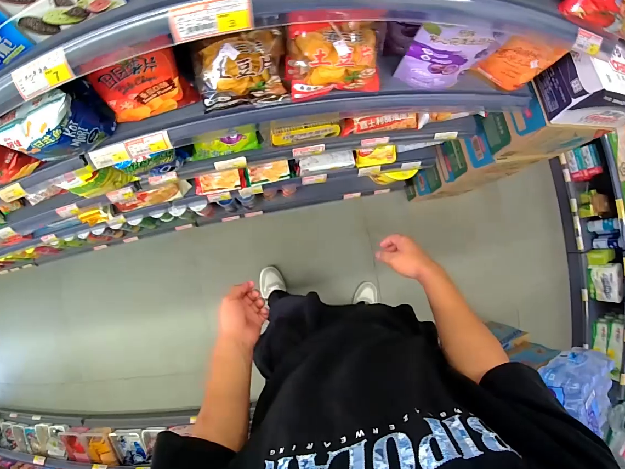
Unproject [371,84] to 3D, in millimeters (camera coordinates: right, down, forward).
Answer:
(97, -245, 505)

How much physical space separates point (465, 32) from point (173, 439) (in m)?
0.688

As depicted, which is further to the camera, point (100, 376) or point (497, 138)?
point (100, 376)

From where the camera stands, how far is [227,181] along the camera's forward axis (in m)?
0.947

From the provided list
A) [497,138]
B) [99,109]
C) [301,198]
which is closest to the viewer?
[99,109]

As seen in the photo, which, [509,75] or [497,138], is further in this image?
[497,138]

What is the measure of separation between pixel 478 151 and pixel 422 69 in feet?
1.596

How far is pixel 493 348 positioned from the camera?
1.385ft

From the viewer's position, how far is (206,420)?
1.398 ft

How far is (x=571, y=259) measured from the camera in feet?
5.033

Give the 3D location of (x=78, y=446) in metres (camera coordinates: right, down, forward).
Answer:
(-1.059, 0.961, 1.023)

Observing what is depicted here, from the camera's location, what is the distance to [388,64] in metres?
0.541

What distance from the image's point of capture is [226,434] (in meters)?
0.410

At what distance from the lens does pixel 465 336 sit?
1.462 feet

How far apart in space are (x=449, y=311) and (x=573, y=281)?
169.7 cm

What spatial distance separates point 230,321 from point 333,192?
0.885 m

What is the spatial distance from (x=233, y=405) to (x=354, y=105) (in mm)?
606

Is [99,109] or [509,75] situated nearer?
[99,109]

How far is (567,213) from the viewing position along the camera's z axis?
152.6 cm

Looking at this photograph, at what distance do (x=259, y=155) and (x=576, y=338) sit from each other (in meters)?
2.072

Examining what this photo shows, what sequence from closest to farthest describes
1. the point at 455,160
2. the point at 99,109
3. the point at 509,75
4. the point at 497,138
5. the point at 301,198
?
the point at 99,109, the point at 509,75, the point at 497,138, the point at 455,160, the point at 301,198

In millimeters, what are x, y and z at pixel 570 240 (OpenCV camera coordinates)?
(1504, 18, 1530)

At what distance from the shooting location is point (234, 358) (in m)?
0.503
